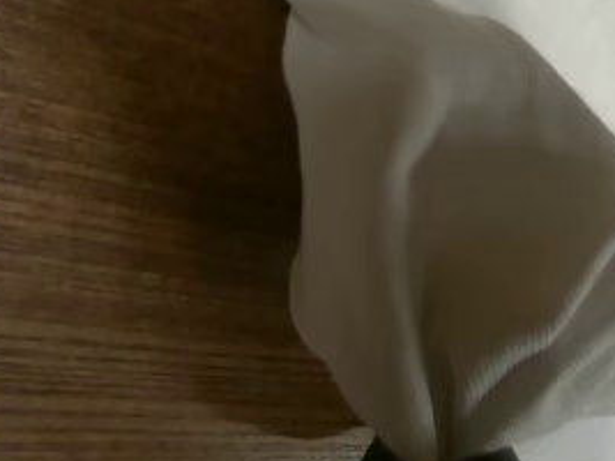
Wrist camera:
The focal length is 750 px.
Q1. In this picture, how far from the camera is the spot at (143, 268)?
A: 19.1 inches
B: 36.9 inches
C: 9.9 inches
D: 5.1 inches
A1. D

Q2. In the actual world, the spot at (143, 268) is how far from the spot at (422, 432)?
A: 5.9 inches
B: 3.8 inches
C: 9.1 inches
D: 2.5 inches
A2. D

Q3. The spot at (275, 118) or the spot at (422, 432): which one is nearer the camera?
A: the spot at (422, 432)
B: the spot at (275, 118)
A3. A

